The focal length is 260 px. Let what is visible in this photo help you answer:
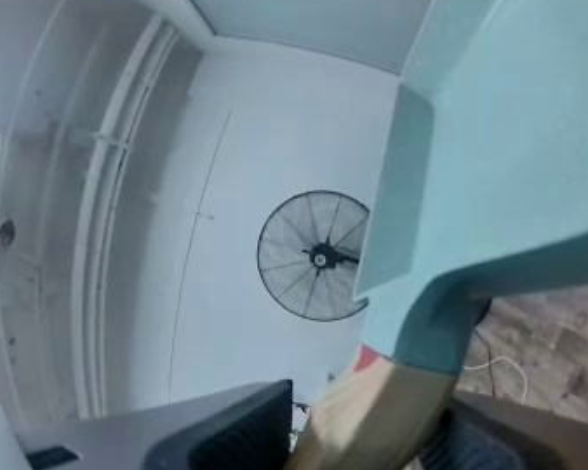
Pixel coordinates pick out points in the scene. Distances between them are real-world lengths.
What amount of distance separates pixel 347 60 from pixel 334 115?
0.409m

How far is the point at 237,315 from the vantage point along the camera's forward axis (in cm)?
199.1

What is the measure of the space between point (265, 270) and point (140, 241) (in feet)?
4.288

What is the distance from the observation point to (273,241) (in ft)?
5.171

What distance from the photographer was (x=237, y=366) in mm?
2014

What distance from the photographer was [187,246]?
2.093 metres

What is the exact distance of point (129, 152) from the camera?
1.868m

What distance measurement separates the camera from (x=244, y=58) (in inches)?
74.73

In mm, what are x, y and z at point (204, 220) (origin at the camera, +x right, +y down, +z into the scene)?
(-689, -115, 2042)

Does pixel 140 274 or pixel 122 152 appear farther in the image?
pixel 140 274

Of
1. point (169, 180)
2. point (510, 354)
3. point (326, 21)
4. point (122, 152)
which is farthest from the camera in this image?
point (169, 180)

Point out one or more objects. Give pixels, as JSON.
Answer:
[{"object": "pan", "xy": [562, 105]}]

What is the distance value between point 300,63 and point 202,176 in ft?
3.613

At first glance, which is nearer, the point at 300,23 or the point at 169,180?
the point at 300,23

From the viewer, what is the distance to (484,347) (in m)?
1.140

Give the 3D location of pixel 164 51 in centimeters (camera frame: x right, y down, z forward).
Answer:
(-102.7, -136.6, 175.5)

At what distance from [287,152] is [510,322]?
1732 mm

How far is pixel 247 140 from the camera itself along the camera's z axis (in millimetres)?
1912
